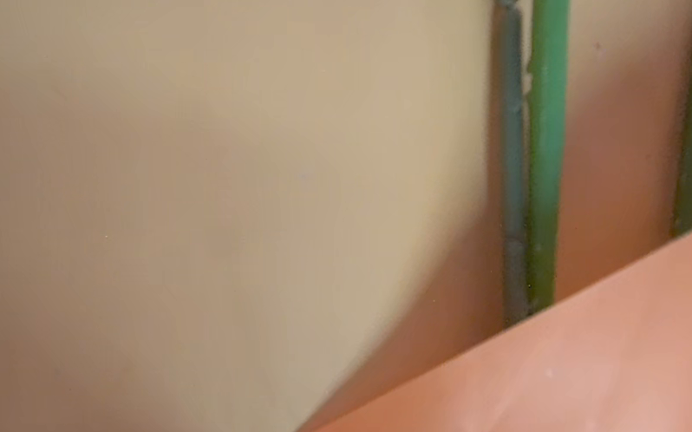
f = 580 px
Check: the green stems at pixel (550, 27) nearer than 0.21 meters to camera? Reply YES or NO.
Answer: YES
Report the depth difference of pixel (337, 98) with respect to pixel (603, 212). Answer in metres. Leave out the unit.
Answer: -0.026
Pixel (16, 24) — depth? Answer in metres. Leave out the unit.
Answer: 0.072
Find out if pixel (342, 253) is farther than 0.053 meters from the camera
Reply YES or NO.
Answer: YES
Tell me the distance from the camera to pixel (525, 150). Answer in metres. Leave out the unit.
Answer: 0.107
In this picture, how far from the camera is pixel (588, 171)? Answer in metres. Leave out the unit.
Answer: 0.114
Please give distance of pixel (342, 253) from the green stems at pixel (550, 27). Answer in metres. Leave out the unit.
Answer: 0.052
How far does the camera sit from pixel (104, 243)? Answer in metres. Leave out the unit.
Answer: 0.077
